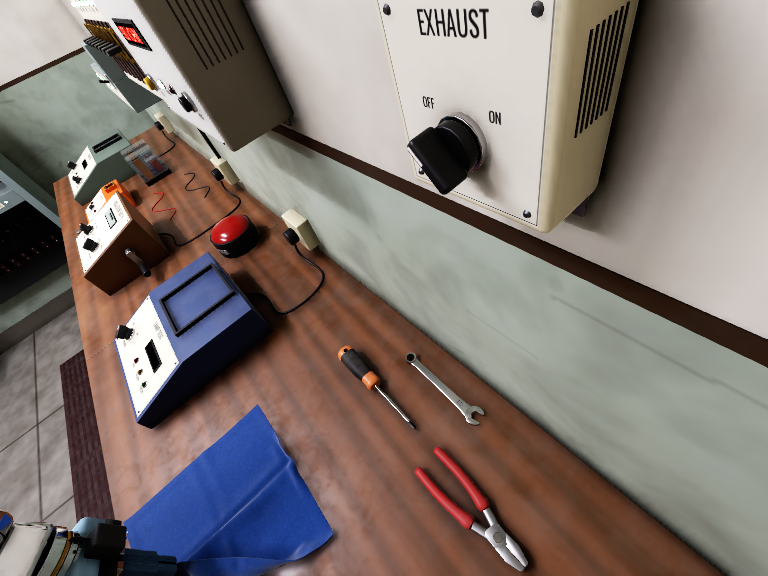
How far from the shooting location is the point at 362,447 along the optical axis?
58.2 cm

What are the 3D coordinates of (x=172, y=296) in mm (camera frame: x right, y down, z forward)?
(-486, 20, 817)

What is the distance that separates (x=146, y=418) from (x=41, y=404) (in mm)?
2033

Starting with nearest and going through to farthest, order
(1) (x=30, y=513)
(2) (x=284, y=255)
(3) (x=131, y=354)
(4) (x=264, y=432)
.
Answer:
(4) (x=264, y=432), (3) (x=131, y=354), (2) (x=284, y=255), (1) (x=30, y=513)

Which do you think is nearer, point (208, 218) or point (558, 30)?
point (558, 30)

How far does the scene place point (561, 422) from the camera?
1.550 feet

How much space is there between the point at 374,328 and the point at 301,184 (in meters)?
0.32

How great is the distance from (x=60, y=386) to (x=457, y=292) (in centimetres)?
261.6

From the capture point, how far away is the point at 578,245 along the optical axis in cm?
25.1

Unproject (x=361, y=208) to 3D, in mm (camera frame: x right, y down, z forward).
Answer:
(-33, -116, 520)

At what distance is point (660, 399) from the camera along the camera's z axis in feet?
0.95

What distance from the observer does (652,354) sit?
10.38 inches

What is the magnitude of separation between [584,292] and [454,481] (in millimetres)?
371

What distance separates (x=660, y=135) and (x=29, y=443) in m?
2.76

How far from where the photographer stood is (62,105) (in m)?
2.04

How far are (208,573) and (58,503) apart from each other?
1.74 metres

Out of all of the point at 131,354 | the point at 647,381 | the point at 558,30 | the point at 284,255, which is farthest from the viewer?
the point at 284,255

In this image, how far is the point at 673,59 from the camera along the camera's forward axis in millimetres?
147

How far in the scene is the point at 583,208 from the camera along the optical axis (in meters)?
0.22

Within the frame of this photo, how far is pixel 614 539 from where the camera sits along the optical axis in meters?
0.43

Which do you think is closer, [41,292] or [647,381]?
[647,381]

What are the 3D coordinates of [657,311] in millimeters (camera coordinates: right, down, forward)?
(180, 15, 234)
